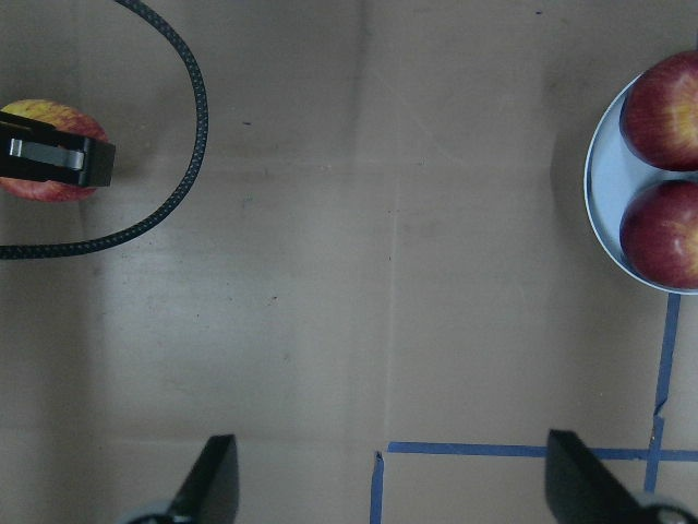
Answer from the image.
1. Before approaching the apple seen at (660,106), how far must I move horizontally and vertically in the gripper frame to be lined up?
18.8 centimeters right, then 14.4 centimeters up.
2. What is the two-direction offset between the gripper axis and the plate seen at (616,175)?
19.2 centimeters right, then 10.4 centimeters up.
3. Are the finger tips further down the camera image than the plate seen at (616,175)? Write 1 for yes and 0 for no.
1.
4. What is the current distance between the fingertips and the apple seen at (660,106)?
29.7 centimeters.
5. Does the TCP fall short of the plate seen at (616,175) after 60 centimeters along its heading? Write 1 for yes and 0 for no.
0
